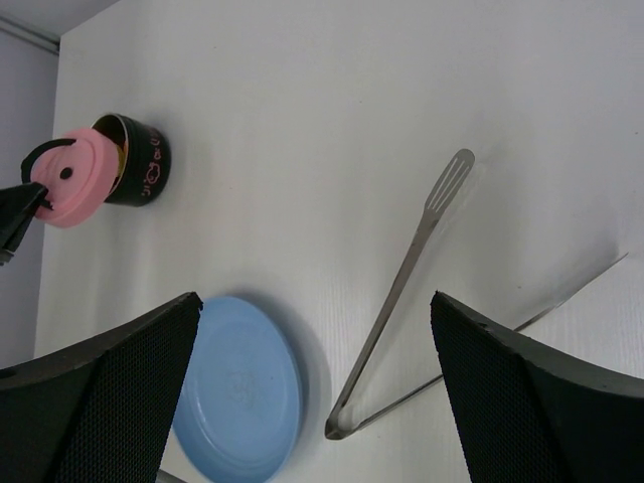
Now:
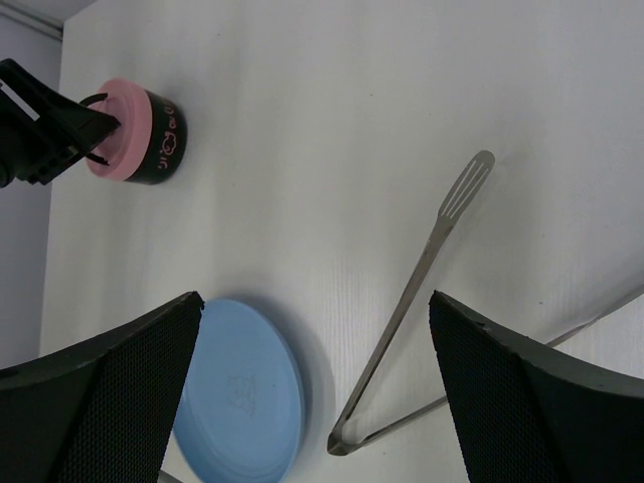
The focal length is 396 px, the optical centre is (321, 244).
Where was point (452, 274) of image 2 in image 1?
[438, 264]
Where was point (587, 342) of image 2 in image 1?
[561, 320]
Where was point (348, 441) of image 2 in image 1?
[344, 427]
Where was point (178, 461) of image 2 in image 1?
[178, 456]
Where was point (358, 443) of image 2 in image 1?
[354, 428]
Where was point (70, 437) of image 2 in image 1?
on the gripper
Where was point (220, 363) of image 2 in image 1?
[219, 360]
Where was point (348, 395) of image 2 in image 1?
[343, 383]
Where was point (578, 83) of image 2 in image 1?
[546, 87]
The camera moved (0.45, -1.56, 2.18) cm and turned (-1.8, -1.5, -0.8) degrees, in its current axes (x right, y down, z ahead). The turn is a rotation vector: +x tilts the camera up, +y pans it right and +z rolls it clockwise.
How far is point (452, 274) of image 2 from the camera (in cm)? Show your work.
Same point in image 1: (438, 264)
Lens distortion: small
With the camera's turn undone = (438, 264) rotated by (1.8, 1.5, 0.8) degrees = (449, 253)
Disparity in y = 253 - 274 = -21 px
Pixels from centre = 253 - 244 = 9 px
Depth = (focal length * move down - pixels from centre * move ahead) / disparity = (396 * (-1.56) - 9 * 2.18) / (-21) = (-617.76 - 19.62) / (-21) = -637.38 / (-21) = 30.4 cm
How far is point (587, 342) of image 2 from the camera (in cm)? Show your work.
Same point in image 1: (561, 320)
Lens distortion: small
With the camera's turn undone = (561, 320) rotated by (1.8, 1.5, 0.8) degrees = (573, 312)
Disparity in y = 312 - 342 = -30 px
Pixels from centre = 312 - 244 = 68 px
Depth = (focal length * move down - pixels from centre * move ahead) / disparity = (396 * (-1.56) - 68 * 2.18) / (-30) = (-617.76 - 148.24) / (-30) = -766 / (-30) = 25.5 cm
